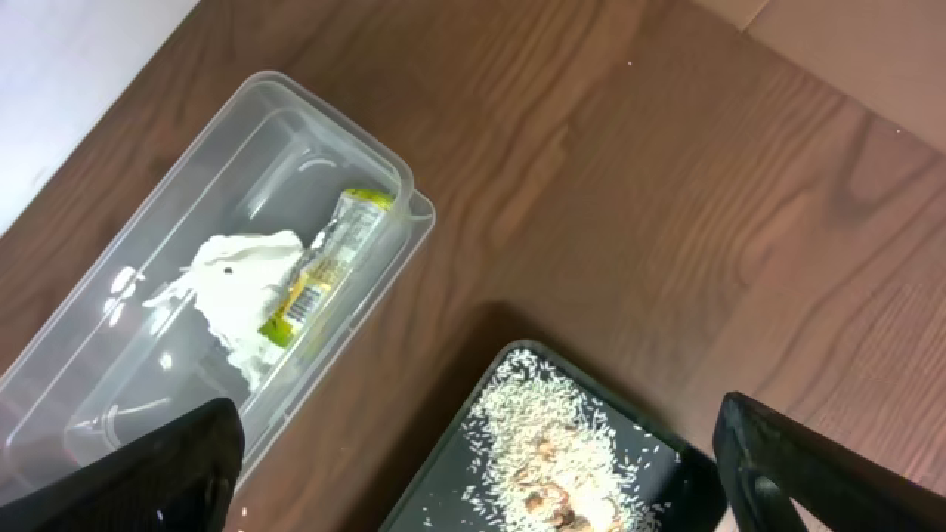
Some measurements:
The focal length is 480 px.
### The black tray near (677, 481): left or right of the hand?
right

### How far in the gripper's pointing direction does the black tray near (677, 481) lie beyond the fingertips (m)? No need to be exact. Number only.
0.19

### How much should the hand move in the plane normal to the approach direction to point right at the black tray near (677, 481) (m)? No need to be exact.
0.16 right; 0.23 down

